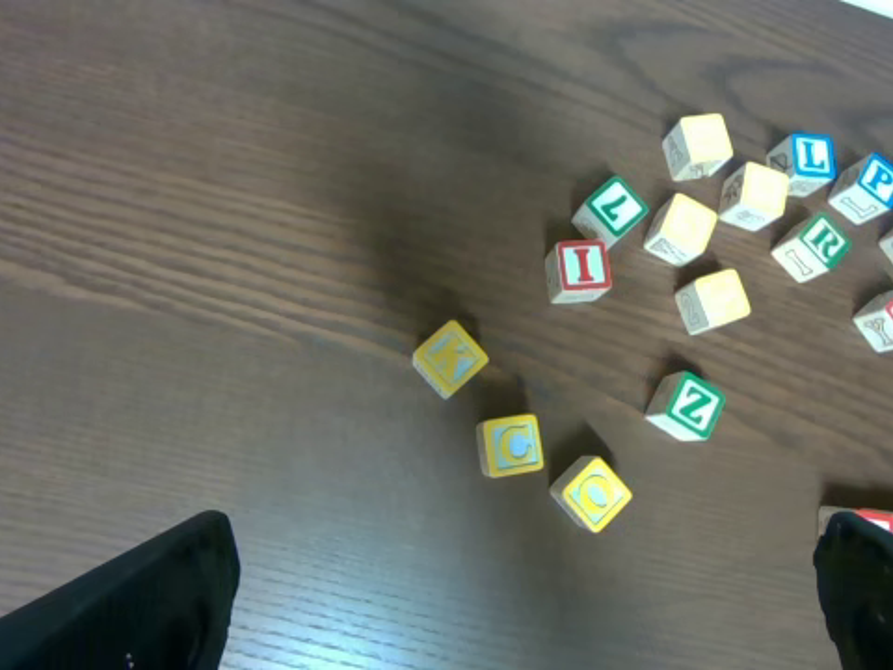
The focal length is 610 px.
**Is the yellow block at pixel (506, 436) narrow enough to grasp if the fingers open to 1 centimetre? Answer yes or no.**
No

**Does the yellow cube at pixel (449, 356) measure more than 6 centimetres in width? Answer yes or no.**
No

